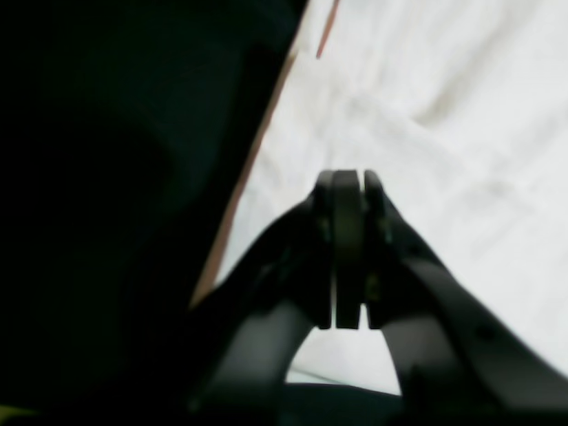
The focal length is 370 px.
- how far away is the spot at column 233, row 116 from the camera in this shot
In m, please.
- Somewhere near 0.151 m.
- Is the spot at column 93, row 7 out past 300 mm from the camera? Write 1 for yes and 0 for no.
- 0
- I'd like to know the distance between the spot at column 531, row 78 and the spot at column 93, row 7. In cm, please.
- Just about 20.5 cm.
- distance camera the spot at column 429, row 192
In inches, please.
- Approximately 6.9 in.
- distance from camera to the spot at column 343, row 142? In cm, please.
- Around 16.2 cm.
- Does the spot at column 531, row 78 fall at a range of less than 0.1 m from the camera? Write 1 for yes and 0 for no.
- 0
